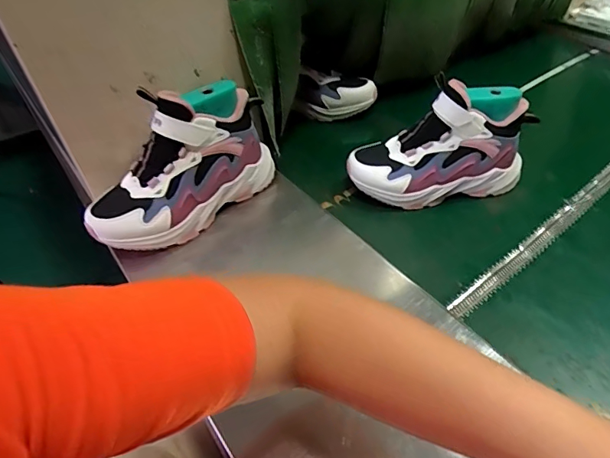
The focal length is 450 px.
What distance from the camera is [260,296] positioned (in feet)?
0.929

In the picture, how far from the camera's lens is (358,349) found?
0.853ft

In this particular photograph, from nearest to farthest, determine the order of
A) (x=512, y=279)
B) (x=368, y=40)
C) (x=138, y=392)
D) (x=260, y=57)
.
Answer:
(x=138, y=392) < (x=512, y=279) < (x=260, y=57) < (x=368, y=40)

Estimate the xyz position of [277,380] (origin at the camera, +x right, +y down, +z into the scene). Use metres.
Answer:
(-0.017, 0.095, 0.284)

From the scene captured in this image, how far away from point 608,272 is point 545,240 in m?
0.076

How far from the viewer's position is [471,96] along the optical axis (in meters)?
0.520

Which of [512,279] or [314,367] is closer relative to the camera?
[314,367]

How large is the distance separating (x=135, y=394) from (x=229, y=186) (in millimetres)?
378

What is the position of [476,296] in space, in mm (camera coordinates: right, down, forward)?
(190, 74, 484)

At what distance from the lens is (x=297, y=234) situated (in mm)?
546

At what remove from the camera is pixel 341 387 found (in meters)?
0.271

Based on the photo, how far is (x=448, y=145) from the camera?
0.554 meters

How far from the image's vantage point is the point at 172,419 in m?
0.221

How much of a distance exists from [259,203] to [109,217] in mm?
179

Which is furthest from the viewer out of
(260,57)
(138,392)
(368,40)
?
(368,40)

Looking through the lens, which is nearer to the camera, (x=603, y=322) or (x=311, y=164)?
(x=603, y=322)

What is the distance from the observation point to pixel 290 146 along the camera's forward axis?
727mm

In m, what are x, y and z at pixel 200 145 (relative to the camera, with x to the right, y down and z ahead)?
(-0.117, -0.094, 0.512)

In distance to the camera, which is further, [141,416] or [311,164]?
[311,164]

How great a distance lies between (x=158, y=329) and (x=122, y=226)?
1.060ft

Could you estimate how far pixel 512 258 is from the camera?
1.683ft

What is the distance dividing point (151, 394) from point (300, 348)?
0.309 ft

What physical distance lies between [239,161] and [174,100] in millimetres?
104
